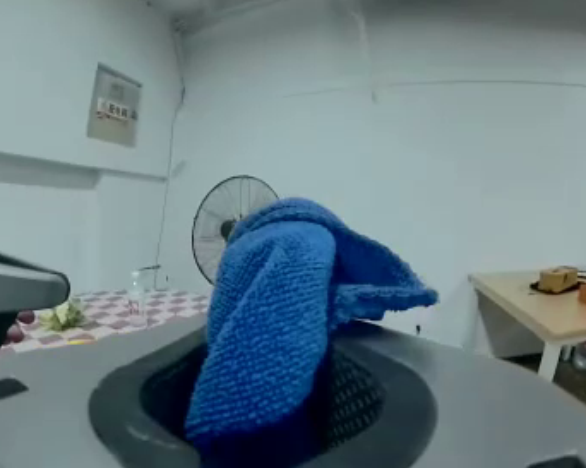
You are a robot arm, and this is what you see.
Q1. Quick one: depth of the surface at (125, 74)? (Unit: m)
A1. 1.51 meters.

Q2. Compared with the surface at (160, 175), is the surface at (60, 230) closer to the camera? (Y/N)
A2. Y.

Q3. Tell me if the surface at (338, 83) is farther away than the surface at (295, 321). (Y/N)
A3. Y.

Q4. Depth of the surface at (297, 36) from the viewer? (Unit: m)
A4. 1.78 meters.

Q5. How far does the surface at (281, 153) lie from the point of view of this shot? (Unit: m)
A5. 1.96 meters.

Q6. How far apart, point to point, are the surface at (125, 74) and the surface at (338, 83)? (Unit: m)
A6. 1.70 meters.

